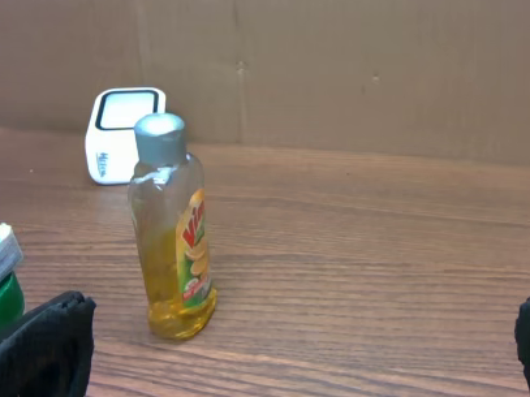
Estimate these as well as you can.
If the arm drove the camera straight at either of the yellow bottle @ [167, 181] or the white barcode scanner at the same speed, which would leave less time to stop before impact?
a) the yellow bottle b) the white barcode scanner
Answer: a
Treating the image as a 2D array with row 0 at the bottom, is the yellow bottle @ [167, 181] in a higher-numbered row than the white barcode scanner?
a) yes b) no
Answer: b
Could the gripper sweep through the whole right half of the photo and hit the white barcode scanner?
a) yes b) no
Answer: b
